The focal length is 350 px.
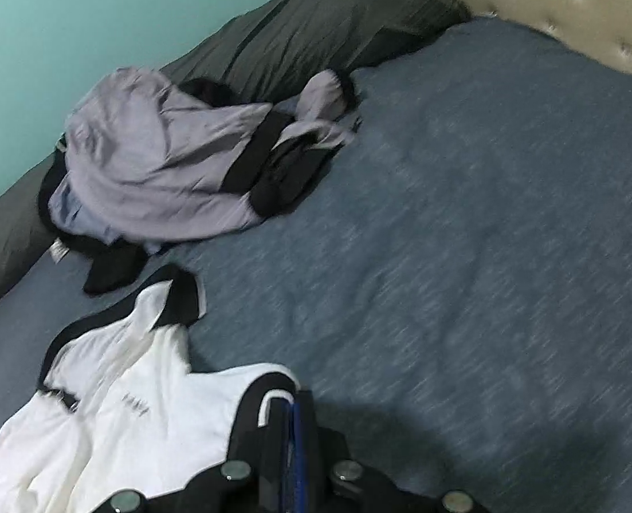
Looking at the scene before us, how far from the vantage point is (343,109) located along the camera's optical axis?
0.60 m

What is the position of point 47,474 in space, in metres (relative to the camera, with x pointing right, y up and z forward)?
(-0.313, -0.244, 0.259)

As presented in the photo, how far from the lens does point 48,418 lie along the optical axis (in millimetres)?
315

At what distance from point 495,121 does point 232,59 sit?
55.2cm

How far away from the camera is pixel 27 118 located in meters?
0.77

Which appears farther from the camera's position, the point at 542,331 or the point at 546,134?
the point at 546,134

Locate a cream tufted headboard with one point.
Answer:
(577, 3)

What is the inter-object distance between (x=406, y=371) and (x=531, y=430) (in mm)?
108

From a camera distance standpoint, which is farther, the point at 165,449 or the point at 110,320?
the point at 110,320

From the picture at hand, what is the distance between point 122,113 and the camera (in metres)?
0.58

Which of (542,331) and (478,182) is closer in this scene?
(542,331)

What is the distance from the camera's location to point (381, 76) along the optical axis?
0.66m

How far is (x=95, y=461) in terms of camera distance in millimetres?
260

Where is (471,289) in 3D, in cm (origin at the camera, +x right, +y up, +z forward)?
(13.4, -2.4, 28.0)

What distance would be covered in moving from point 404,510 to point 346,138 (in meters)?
0.52

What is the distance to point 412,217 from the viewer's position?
36.3 cm

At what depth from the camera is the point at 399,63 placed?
2.235ft

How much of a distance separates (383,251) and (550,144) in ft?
0.91
